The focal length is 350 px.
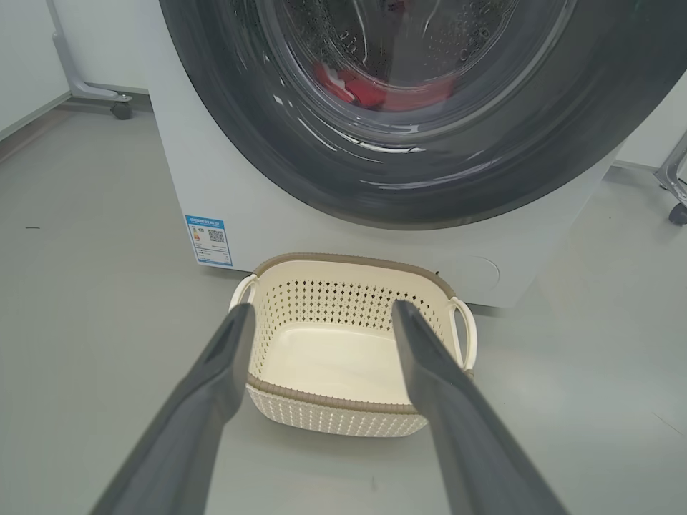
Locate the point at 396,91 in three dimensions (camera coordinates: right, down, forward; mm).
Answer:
(64, -200, 429)

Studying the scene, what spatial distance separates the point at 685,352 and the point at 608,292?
0.489 feet

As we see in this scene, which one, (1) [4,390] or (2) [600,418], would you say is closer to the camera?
(1) [4,390]

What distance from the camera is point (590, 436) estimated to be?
501mm

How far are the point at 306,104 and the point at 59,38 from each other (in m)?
1.019

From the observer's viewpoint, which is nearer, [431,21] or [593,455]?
[431,21]

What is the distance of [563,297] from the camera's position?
693 mm

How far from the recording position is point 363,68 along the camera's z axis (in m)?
0.424

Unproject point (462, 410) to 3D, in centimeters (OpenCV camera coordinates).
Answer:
(2.3, 3.0, 7.2)

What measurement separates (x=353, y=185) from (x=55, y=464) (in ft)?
1.616

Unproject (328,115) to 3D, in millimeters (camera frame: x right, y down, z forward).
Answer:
(-18, -168, 417)

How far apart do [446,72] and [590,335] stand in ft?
1.689

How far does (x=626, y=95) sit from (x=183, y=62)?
16.43 inches

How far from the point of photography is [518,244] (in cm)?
51.3

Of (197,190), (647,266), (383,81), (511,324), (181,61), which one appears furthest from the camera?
(647,266)

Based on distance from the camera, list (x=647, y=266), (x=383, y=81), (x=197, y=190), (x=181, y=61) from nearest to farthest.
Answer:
(x=181, y=61)
(x=383, y=81)
(x=197, y=190)
(x=647, y=266)

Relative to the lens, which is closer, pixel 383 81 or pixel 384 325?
pixel 383 81

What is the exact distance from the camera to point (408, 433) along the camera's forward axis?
0.388m

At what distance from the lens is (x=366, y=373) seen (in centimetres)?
52.1

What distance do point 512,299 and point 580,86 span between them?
13.96 inches

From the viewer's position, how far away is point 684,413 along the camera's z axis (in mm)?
545

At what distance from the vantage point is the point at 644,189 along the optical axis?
1.031m

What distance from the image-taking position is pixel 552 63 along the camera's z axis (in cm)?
33.6
